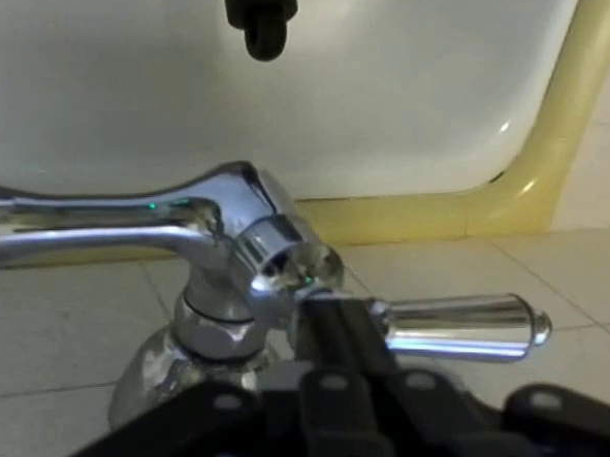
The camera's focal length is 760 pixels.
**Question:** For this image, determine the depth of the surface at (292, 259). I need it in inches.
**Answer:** 8.2 inches

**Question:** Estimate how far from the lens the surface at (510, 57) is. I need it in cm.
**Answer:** 47.7 centimeters

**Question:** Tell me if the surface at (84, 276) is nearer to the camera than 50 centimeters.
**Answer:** yes

